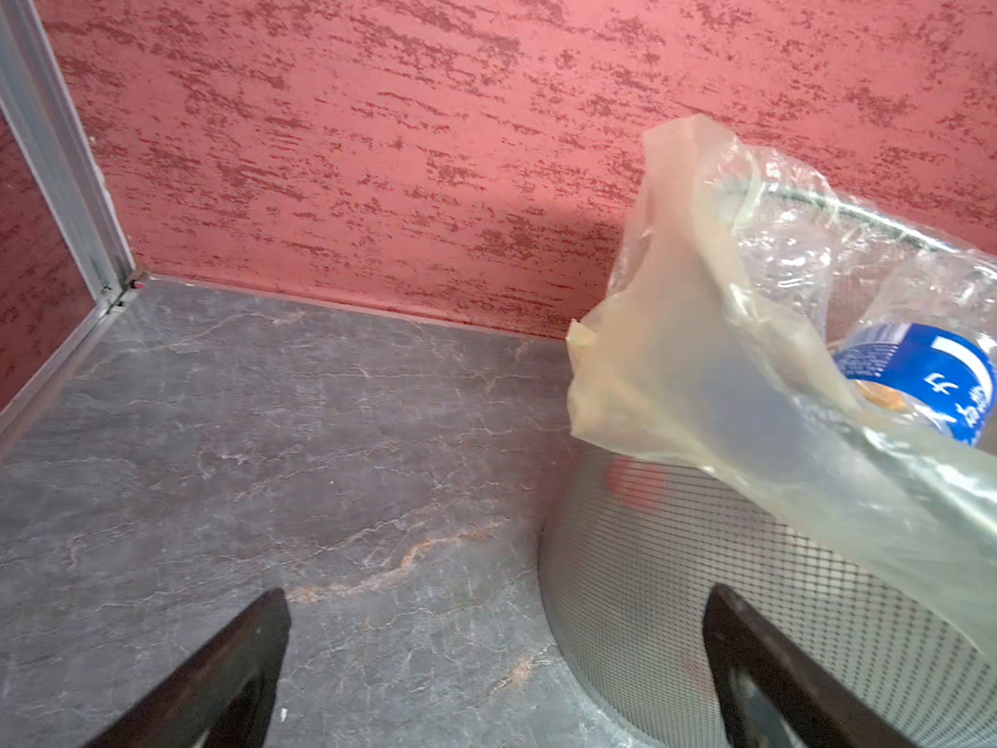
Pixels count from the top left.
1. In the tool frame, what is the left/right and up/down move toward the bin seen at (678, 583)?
right 9.6 cm / down 10.0 cm
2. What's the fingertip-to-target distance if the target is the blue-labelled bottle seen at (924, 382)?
21.8 cm
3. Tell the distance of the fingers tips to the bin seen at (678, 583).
16.2 cm
